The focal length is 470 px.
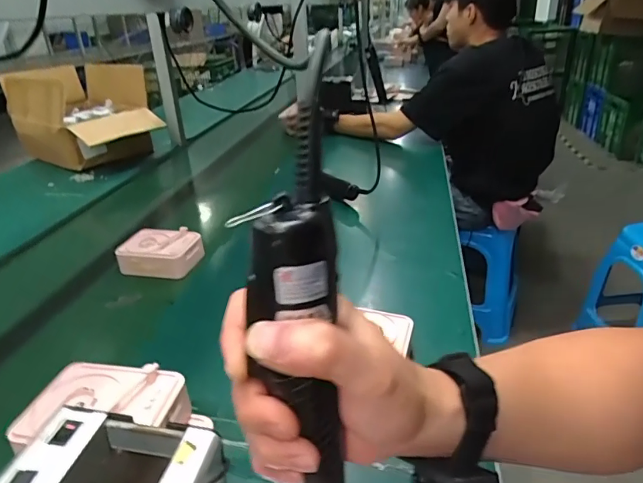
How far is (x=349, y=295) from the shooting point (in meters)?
0.914

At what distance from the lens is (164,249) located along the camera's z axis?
802 millimetres

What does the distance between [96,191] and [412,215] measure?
77.0 centimetres

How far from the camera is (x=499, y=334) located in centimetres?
171.2

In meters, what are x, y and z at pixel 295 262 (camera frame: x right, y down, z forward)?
(-0.011, 0.008, 0.190)

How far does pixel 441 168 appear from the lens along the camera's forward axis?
1.363 meters

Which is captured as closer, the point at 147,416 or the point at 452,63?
the point at 147,416

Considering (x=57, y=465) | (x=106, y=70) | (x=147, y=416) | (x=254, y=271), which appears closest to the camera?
(x=254, y=271)

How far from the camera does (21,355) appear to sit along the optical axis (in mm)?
787

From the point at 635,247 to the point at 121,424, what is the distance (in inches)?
60.68

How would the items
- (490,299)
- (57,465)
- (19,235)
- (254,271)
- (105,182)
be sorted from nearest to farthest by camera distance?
(254,271), (57,465), (19,235), (105,182), (490,299)

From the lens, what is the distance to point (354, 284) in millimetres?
912

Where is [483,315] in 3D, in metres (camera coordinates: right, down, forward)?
(0.579, 0.264, 1.675)

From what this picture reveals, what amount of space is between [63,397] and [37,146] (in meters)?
1.222

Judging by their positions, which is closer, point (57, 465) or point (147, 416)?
point (57, 465)

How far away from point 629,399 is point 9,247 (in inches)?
39.31

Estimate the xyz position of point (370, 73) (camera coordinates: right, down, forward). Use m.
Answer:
(0.179, -0.616, 1.726)

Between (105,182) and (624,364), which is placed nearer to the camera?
(624,364)

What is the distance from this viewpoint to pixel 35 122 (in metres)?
1.341

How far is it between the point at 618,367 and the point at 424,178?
38.83 inches

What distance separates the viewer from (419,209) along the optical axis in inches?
41.28

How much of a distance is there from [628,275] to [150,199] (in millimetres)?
1623

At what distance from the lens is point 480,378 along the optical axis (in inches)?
10.22
